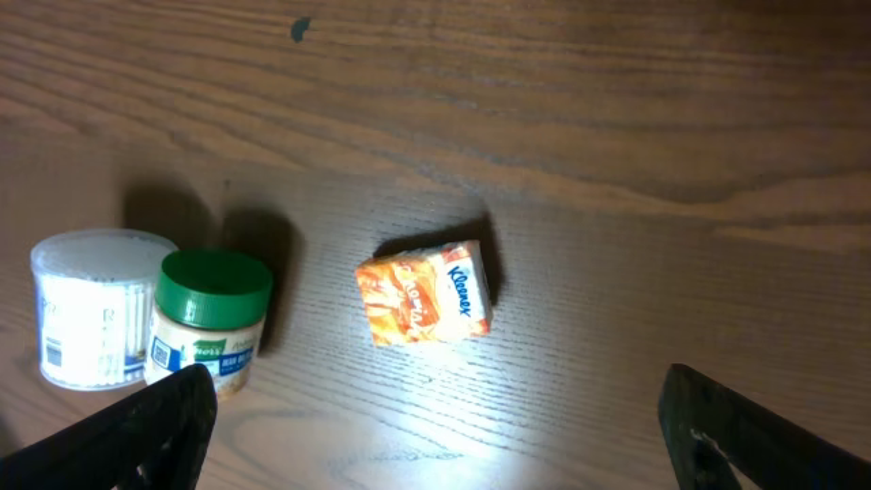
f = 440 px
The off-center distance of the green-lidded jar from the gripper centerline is thirteen centimetres to the left.
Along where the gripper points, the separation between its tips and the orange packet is fourteen centimetres.
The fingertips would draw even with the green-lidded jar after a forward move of fifteen centimetres.
